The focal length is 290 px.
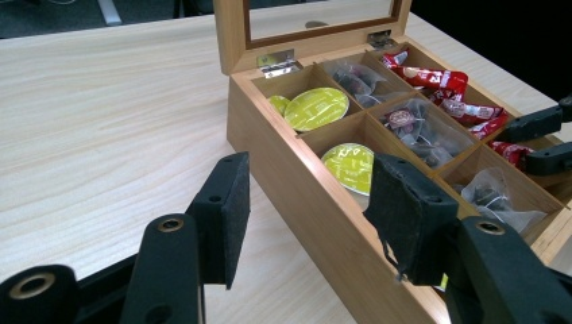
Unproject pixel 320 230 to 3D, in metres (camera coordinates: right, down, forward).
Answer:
(0.023, 0.046, 0.199)

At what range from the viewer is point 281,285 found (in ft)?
0.688

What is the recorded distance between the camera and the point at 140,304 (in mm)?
48

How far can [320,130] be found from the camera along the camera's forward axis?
0.214 m

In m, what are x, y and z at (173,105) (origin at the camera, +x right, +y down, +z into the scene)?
(-0.117, -0.058, 0.303)

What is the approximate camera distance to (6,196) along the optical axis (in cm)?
21.5

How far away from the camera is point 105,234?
0.690 ft

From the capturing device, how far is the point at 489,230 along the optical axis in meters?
0.067

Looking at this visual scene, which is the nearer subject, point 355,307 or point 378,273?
point 378,273

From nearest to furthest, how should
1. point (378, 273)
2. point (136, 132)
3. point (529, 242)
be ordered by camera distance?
1. point (378, 273)
2. point (529, 242)
3. point (136, 132)

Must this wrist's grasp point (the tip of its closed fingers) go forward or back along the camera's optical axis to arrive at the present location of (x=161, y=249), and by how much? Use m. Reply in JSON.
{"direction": "back", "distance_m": 0.052}

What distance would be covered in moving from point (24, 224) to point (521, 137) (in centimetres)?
39.5

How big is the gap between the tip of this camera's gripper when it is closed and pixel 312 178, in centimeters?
7.2

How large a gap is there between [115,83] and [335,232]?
0.912ft

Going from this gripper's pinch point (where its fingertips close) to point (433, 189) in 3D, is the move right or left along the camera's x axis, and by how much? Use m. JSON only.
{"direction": "right", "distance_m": 0.030}

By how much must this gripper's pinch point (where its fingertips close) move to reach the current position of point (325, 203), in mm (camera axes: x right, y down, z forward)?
(15, 18, 69)

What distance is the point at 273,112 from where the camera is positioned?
212 millimetres

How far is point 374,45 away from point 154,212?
0.268 m

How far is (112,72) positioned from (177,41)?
0.097 meters

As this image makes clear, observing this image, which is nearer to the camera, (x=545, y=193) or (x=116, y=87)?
(x=545, y=193)

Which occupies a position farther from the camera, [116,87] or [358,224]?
[116,87]

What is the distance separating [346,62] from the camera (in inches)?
11.24

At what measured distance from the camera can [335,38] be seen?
281 millimetres

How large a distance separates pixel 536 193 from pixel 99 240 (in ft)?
1.047

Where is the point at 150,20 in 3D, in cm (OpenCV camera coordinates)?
(-72.3, -75.2, 155.0)

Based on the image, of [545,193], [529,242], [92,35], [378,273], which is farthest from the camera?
[92,35]

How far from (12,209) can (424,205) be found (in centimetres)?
27.0
